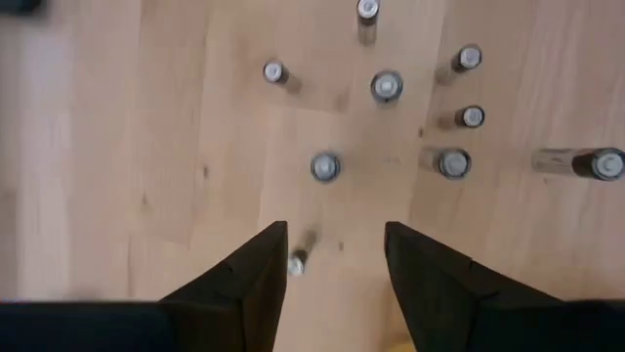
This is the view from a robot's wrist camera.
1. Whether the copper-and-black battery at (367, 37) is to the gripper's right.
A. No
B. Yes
B
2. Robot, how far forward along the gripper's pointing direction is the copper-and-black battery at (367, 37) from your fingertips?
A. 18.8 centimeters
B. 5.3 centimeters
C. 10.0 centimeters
C
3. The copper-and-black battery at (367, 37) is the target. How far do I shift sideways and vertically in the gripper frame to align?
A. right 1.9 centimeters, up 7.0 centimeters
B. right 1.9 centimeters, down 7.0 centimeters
A
